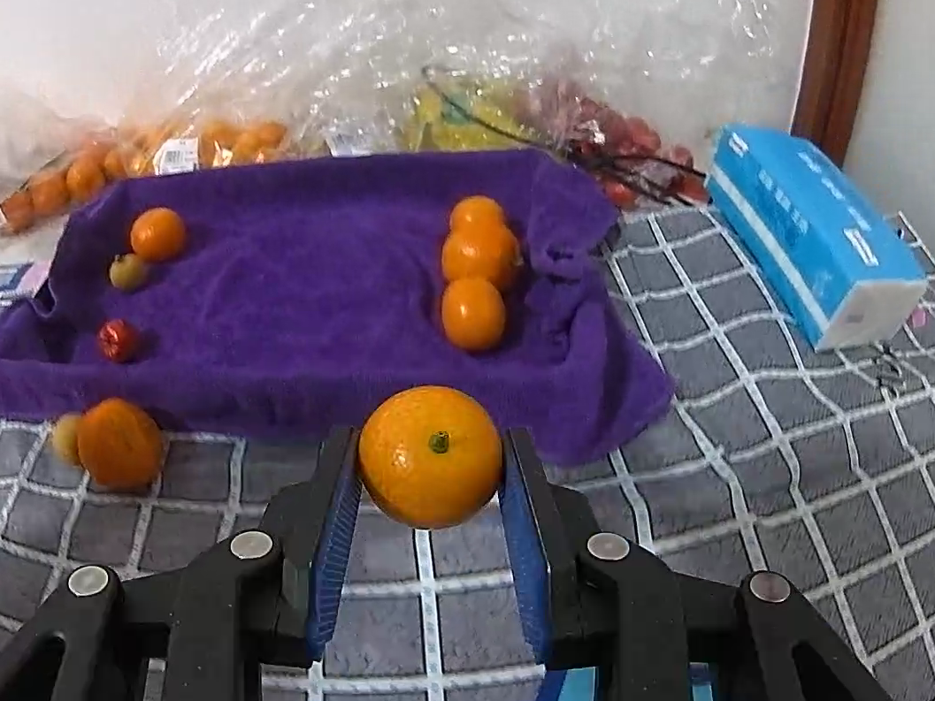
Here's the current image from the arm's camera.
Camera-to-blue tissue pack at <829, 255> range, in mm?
The depth is 232 mm.
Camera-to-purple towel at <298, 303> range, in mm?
The depth is 308 mm.
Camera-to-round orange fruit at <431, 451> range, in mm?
The depth is 101 mm.
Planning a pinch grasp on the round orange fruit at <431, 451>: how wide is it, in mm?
28 mm, roughly.
